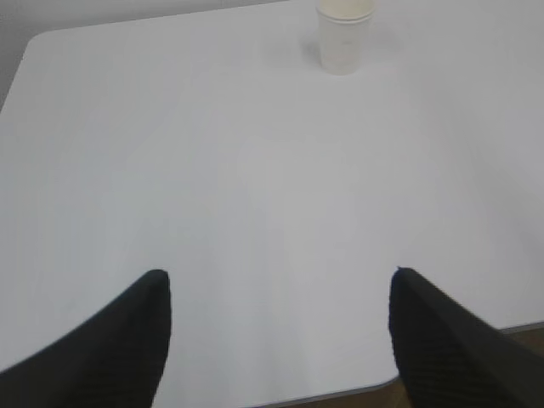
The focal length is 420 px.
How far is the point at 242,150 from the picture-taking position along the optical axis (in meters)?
0.487

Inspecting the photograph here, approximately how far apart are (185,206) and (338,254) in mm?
167

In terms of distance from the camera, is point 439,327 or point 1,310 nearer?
point 439,327

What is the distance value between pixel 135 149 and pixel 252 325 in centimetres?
26.2

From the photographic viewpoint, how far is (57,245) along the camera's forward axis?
0.418 m

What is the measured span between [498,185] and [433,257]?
0.116 m

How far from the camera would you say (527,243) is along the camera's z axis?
38.7 centimetres

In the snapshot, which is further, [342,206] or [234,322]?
[342,206]

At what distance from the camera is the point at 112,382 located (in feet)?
0.271

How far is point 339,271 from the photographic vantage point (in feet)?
1.252

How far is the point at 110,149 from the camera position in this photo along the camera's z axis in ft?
1.645

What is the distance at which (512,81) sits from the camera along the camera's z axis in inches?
21.00

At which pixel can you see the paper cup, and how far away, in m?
(345, 38), 0.519 m

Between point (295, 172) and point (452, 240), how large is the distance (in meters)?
0.171

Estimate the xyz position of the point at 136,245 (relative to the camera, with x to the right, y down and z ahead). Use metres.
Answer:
(-0.133, 0.054, 0.413)

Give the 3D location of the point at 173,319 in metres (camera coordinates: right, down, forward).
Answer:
(-0.085, 0.112, 0.363)

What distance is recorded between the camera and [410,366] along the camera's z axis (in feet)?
0.340

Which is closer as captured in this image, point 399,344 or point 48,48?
point 399,344
